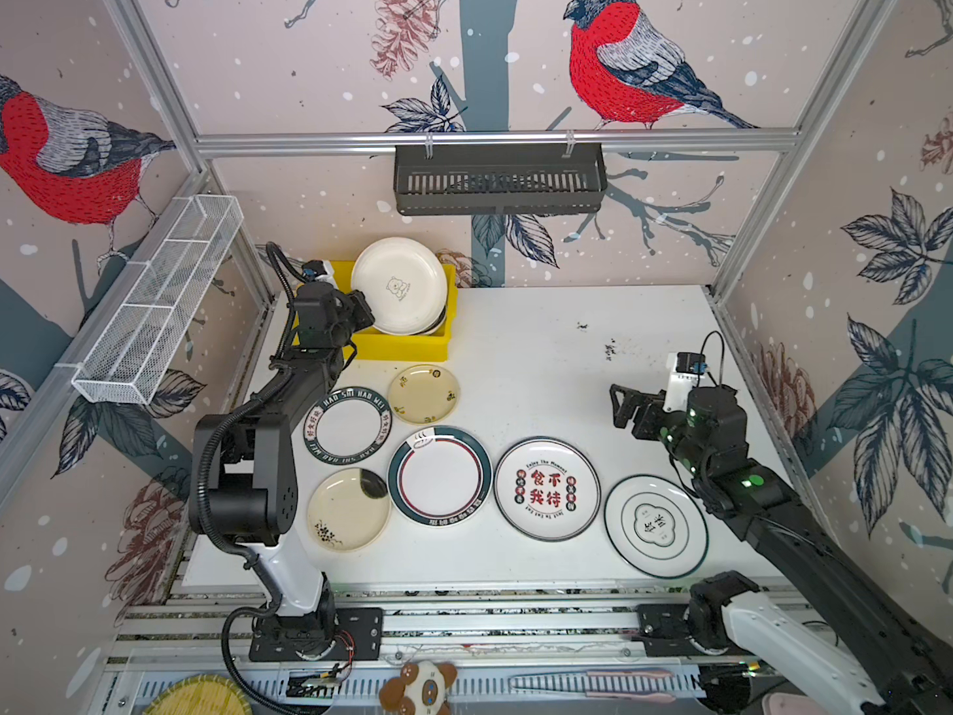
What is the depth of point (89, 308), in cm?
72.0
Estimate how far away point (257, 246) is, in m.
1.189
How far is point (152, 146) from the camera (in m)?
0.875
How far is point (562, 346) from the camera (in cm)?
113.6
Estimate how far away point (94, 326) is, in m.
0.694
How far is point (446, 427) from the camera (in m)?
0.982
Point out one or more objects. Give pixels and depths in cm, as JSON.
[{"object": "black hanging basket", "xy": [501, 179], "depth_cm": 108.6}, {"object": "white wire mesh basket", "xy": [167, 284], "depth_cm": 82.7}]
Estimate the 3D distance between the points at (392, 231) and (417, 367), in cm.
33.1
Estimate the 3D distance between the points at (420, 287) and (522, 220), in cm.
32.9
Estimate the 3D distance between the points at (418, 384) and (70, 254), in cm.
63.8
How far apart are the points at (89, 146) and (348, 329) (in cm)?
48.2
